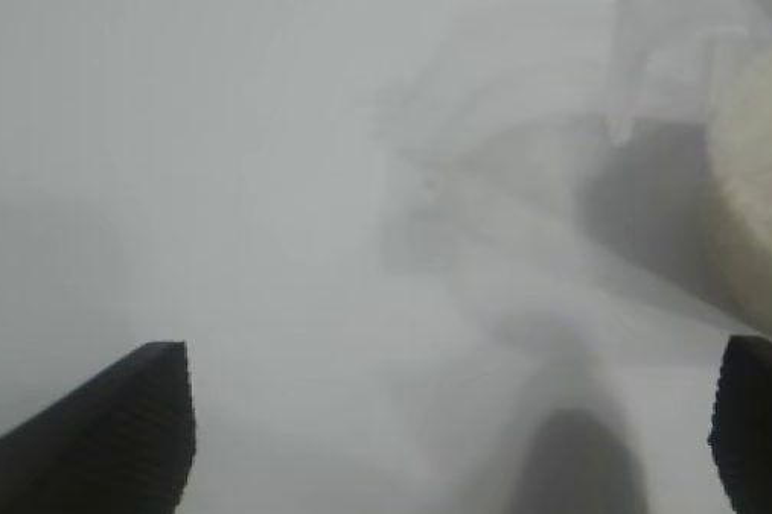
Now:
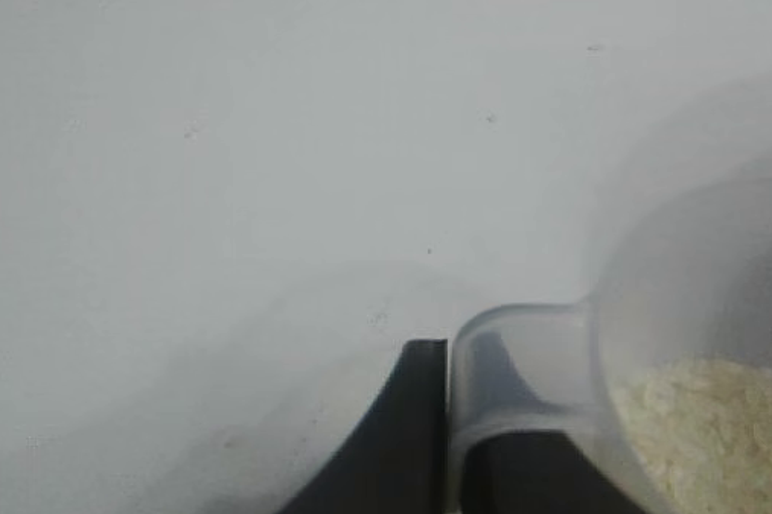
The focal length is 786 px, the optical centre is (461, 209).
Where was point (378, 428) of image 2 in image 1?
on the gripper
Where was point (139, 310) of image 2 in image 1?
[288, 17]
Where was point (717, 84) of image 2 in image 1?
out of view
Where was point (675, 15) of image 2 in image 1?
out of view
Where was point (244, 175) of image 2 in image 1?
out of view
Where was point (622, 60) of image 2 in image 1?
out of view
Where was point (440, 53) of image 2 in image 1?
out of view
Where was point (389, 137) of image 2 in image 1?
out of view
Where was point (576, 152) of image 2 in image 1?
out of view
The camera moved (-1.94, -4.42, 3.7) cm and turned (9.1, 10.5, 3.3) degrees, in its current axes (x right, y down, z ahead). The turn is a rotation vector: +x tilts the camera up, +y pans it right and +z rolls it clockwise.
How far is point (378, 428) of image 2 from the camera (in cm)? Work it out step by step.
Match in image 1: it moves with the camera, so can't triangulate
Depth ≈ 9.1 cm
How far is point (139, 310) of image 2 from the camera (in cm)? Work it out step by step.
Match in image 1: (288, 17)
Lens distortion: small
Without the rotation = (288, 17) rotated by (-9.1, -10.5, -3.3) degrees = (127, 153)
Shift in y = 153 - 310 = -157 px
Pixels from centre = 153 - 209 = -56 px
Depth = (focal length · move down - pixels from centre · move ahead) / shift = (786 · (-4.42) - (-56) · 3.7) / (-157) = (-3474.12 - (-207.2)) / (-157) = -3266.92 / (-157) = 20.8 cm
